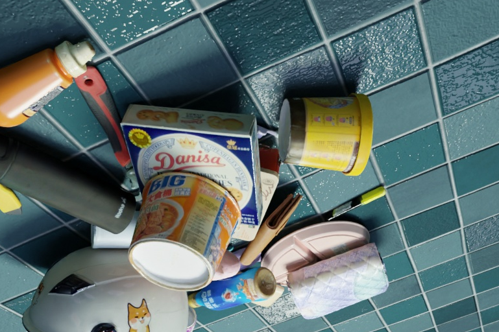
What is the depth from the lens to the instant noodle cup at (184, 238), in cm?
84.4
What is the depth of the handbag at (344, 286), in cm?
119.8
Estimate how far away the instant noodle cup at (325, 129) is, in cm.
85.7
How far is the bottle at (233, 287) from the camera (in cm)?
118.4
